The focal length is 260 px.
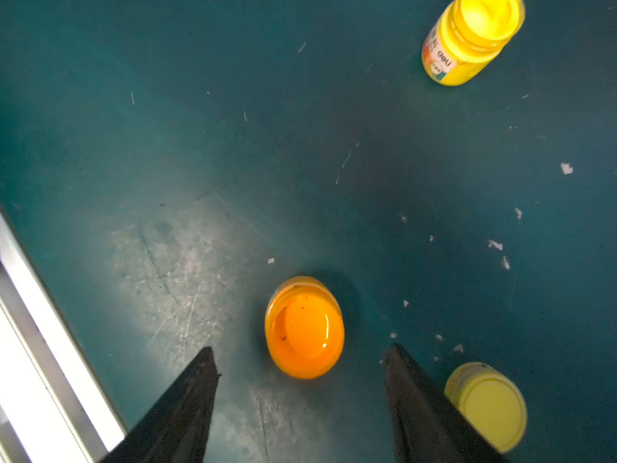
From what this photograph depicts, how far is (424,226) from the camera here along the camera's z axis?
0.472 ft

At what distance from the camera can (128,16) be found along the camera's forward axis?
5.27 inches

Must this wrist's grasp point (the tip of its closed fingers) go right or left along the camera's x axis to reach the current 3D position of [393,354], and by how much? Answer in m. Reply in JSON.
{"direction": "right", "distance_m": 0.034}

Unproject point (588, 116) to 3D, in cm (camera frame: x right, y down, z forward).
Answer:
(16.4, -6.3, 15.8)

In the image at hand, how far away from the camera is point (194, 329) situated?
12.9cm

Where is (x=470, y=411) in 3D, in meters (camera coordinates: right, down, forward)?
(0.074, 0.077, 0.128)

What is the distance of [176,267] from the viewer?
13.0cm

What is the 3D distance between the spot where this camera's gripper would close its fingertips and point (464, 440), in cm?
5.2

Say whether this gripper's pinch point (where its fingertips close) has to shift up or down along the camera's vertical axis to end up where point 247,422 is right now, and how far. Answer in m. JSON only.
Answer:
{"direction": "down", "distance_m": 0.040}

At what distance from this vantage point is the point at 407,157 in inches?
5.71

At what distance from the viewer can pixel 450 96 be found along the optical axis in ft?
0.49

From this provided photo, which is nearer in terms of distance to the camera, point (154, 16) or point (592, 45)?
point (154, 16)

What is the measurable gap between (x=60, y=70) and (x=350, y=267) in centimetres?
18.4

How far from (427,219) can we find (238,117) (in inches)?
4.53

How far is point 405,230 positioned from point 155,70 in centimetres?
15.9

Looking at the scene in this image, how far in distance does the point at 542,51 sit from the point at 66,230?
28.3 centimetres

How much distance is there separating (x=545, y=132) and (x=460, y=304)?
106mm

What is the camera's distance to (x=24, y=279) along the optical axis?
122 mm

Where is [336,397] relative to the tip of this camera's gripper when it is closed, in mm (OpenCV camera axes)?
(18, 31, 37)

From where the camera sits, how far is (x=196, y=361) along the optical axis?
0.08 meters

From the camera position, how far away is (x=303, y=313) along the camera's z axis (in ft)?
0.35

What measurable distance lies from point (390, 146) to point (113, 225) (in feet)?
0.50

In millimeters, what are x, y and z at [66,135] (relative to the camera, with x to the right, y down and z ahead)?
(-127, -47, 127)

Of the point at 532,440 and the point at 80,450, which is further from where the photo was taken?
the point at 532,440
